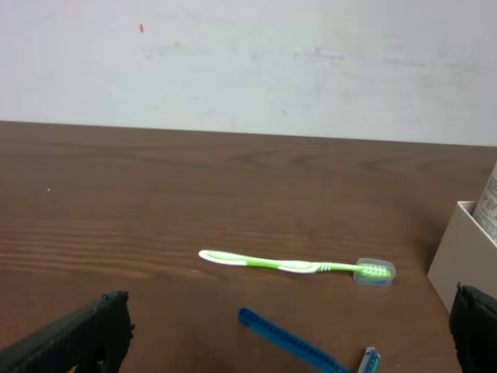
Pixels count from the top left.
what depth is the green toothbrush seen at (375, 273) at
31.3 centimetres

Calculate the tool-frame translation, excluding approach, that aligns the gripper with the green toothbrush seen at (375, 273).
8.5 centimetres to the right; 13.7 centimetres down

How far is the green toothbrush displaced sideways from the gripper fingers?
8.5 centimetres to the right

